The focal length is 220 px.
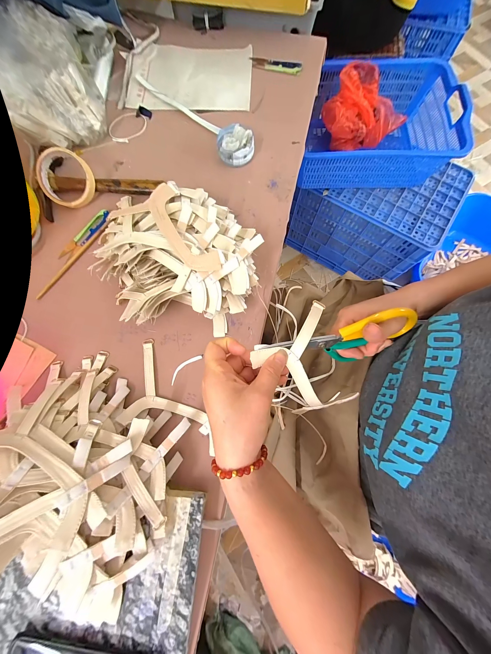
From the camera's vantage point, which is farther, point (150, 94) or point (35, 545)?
point (150, 94)

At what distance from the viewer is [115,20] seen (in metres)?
0.425

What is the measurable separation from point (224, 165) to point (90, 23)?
1.087 ft

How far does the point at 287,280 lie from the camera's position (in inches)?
44.44

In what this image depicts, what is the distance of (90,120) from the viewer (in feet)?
1.336

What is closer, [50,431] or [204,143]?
[50,431]

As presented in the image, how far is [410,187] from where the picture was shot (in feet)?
2.586

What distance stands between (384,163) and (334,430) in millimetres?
808

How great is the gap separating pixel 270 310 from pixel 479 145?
6.156 feet

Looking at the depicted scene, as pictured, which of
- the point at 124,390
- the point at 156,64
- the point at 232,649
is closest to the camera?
the point at 124,390

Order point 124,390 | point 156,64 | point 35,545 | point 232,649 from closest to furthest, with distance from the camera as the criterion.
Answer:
point 35,545, point 124,390, point 156,64, point 232,649

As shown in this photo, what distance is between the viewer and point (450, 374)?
0.636 feet

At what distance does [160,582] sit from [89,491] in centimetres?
14.7

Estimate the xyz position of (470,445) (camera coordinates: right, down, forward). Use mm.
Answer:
(171, 90, 165)

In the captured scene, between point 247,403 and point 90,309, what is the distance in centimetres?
33.1

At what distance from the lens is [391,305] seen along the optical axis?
277 millimetres

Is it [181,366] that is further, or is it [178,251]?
[181,366]

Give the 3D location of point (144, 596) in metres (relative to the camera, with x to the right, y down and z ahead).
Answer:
(-0.119, 0.315, 0.255)

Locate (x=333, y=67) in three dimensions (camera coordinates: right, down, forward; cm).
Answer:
(29.5, -87.2, 73.2)

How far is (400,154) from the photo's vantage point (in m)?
0.645

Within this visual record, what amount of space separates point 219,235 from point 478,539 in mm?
388

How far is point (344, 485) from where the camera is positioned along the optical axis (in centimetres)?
31.6

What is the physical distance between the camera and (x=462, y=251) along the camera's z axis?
110.1cm
